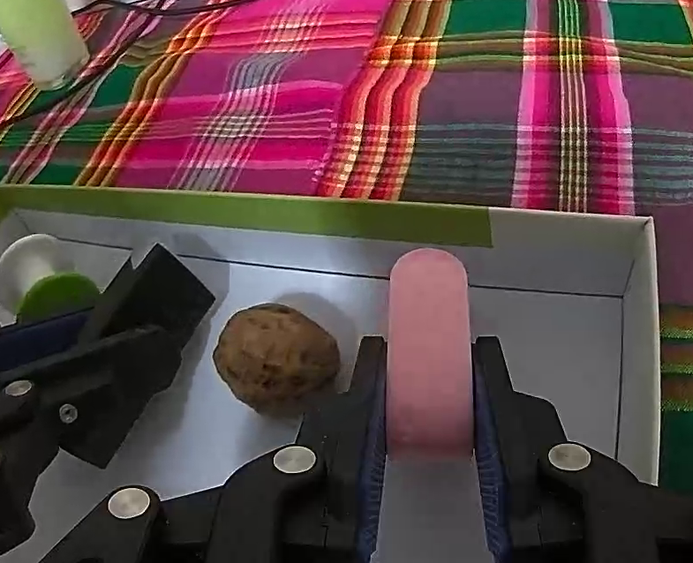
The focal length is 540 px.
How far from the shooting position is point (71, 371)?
0.123 m

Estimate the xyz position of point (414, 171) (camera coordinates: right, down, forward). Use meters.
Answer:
(0.022, -0.037, 0.178)

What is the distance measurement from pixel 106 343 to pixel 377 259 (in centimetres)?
7.6

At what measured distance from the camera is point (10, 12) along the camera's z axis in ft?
0.827

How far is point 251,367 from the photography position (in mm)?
128

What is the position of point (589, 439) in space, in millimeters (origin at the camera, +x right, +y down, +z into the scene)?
(57, 39, 117)

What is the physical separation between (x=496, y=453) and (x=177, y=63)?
25.0 centimetres

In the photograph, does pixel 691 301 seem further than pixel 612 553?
Yes

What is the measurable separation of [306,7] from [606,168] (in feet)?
0.609

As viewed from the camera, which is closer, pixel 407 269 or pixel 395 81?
pixel 407 269

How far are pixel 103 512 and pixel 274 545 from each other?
2.7 cm

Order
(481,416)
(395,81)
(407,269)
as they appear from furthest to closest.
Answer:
(395,81)
(407,269)
(481,416)

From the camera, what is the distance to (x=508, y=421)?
0.292ft

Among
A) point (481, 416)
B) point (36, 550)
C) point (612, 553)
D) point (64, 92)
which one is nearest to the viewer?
point (612, 553)

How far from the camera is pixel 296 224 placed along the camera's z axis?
14.4cm

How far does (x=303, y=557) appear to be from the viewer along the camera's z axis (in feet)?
0.234

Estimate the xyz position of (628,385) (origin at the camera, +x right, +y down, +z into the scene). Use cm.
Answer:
(6.4, 2.6, 11.2)

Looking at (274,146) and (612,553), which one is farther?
(274,146)

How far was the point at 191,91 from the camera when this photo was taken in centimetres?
24.2

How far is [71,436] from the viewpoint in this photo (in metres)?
0.127

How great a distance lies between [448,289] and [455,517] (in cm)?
5.4

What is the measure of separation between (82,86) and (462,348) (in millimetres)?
290

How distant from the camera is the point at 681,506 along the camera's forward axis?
65mm
